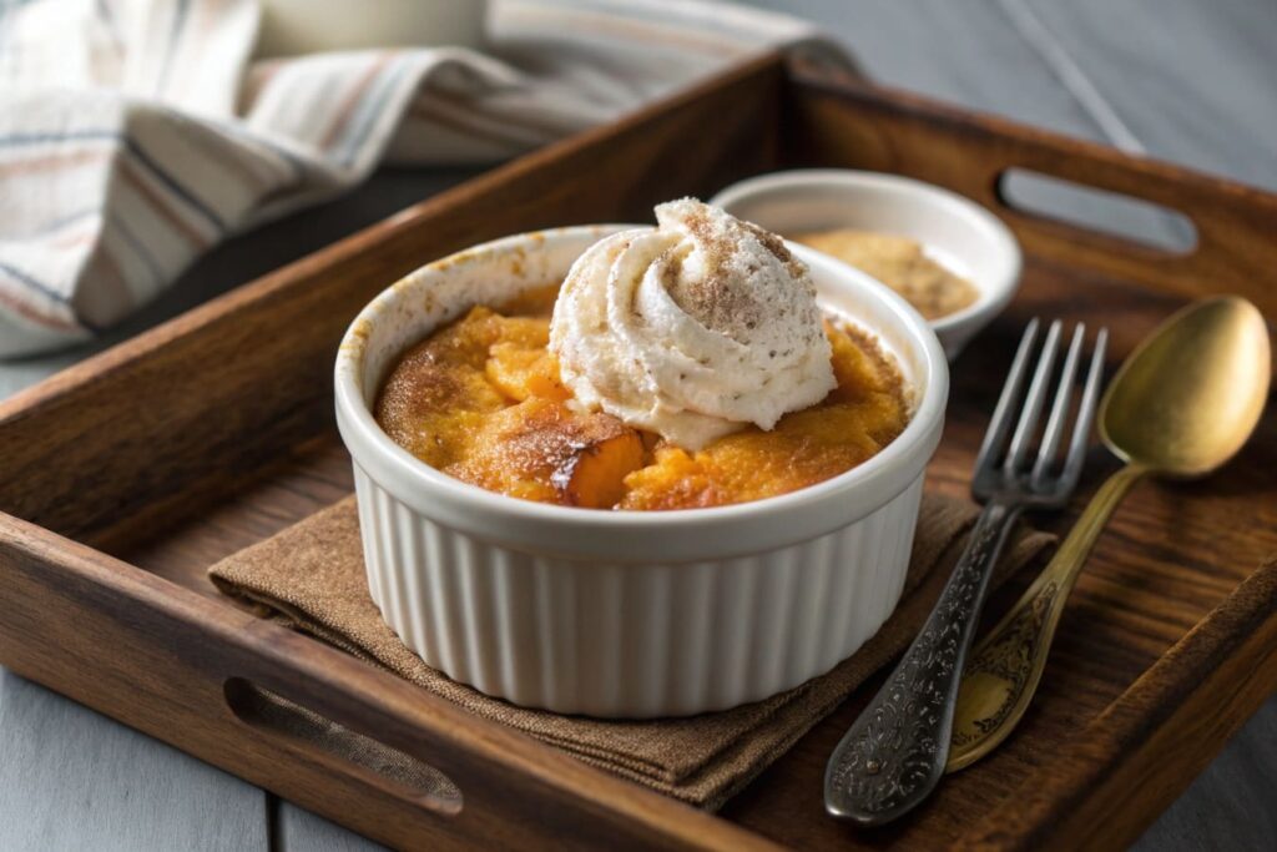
What does the white ramekin seen at (627, 568) measure across in cm? Just the number. -> 9.8
How long would the small white oval dish seen at (901, 217) be if I held it up to a ruler in cm? Just the number. -> 7.5
Which of these is closer to the viewer: the small white oval dish seen at (901, 217) or the brown burlap napkin seen at (631, 750)? -> brown burlap napkin
longest dimension the golden brown crust seen at (601, 458)
Give it in cm. Just the number. -> 9.5
How far into the scene is the golden brown crust seen at (601, 458), counting from the camera in cm? Just the number. -> 41.2
